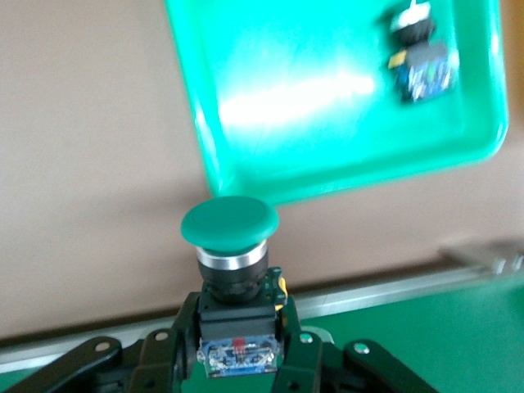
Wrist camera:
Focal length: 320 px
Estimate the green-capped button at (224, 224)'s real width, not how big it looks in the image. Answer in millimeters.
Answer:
39
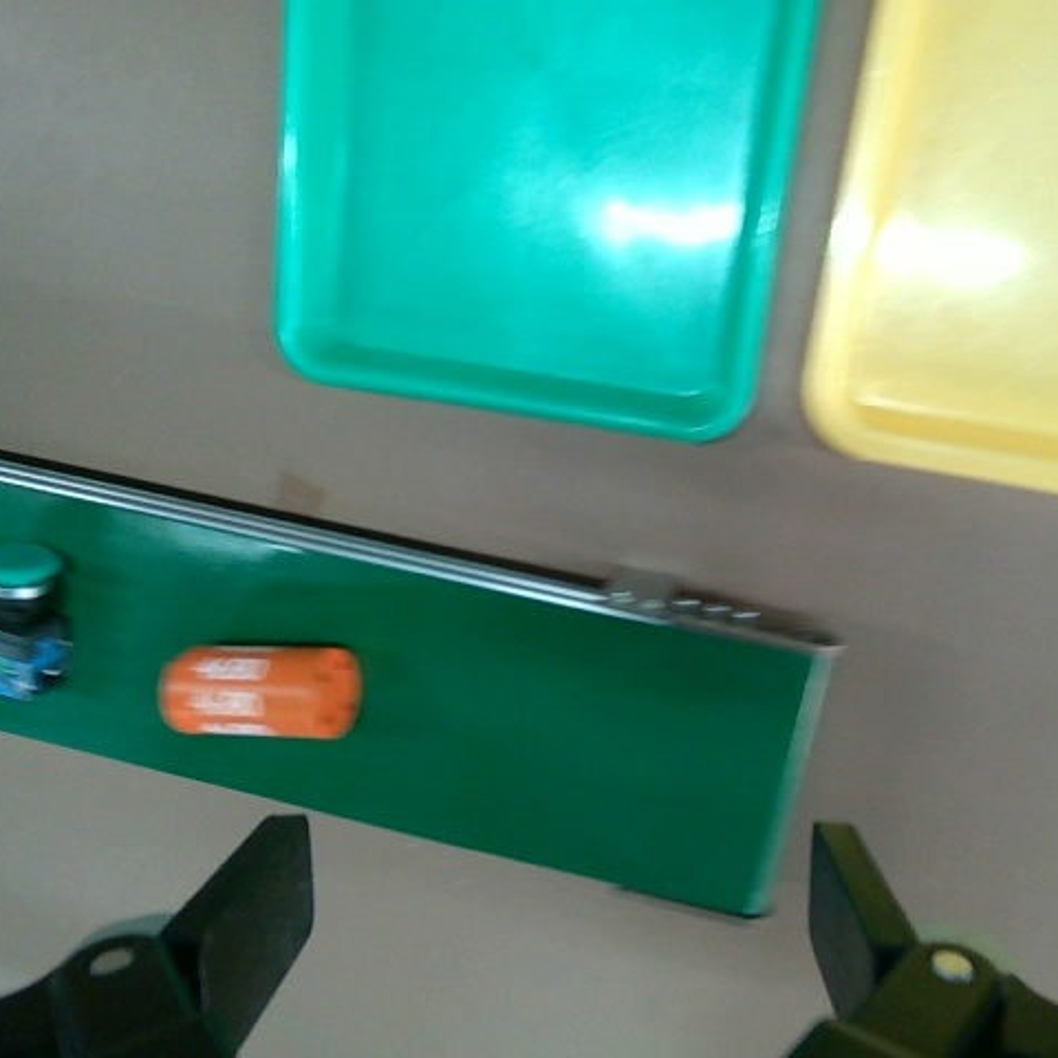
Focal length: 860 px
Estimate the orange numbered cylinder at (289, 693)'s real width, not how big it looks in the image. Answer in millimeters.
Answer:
44
